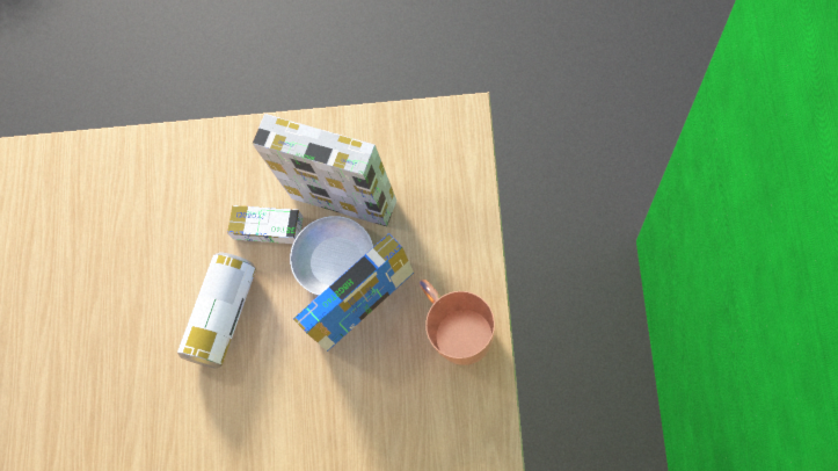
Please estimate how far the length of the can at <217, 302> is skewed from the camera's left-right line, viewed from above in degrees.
74 degrees

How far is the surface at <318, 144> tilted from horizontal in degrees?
0 degrees

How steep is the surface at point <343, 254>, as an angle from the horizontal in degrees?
0 degrees

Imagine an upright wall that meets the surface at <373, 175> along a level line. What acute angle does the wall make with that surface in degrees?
0 degrees

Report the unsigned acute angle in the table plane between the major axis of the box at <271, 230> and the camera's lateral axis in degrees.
6 degrees

